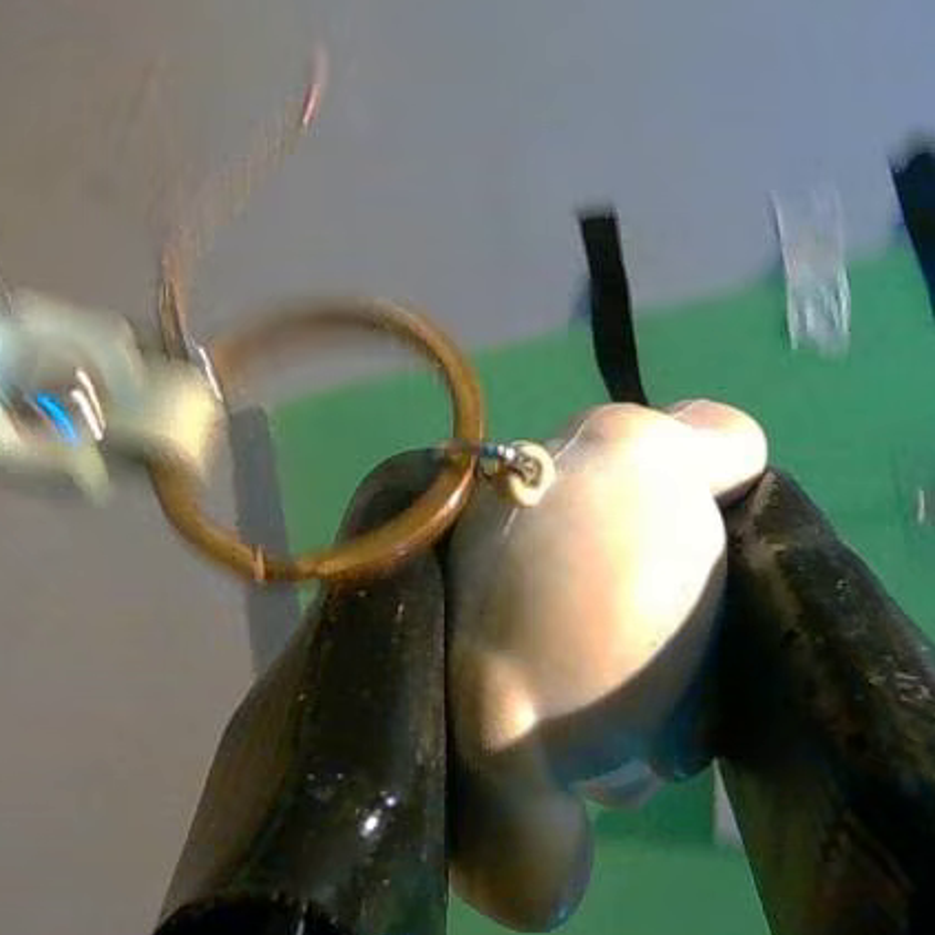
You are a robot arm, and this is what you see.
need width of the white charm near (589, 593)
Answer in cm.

~2.0 cm

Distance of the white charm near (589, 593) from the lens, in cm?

~7.1 cm

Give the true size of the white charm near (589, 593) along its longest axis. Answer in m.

~0.046 m

